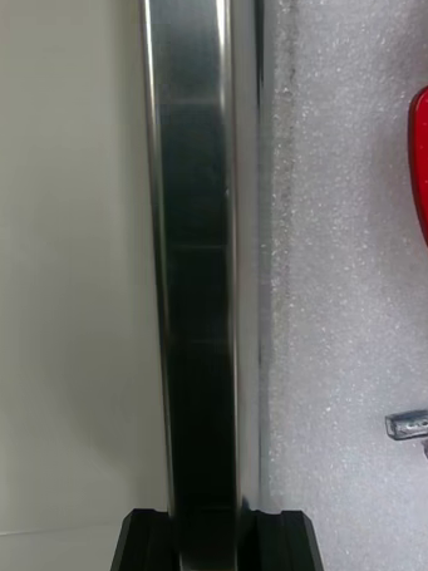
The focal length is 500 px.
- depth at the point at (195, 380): 8 centimetres
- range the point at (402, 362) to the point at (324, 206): 4 centimetres
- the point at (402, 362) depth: 10 centimetres
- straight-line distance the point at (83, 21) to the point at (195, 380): 7 centimetres
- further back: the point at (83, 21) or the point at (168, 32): the point at (83, 21)
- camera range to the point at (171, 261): 7 centimetres
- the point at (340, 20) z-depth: 9 centimetres
